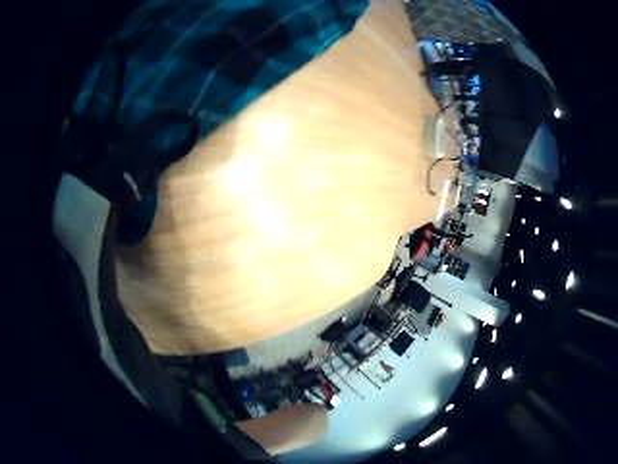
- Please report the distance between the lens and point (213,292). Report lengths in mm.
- 83 mm, roughly.
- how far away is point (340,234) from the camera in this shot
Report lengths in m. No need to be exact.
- Its depth is about 0.14 m.
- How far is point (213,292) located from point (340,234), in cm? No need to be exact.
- That's roughly 11 cm.
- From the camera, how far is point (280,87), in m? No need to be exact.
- Depth: 0.07 m.
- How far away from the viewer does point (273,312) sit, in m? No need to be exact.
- 0.12 m, roughly.
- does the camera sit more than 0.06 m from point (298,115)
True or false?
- True.
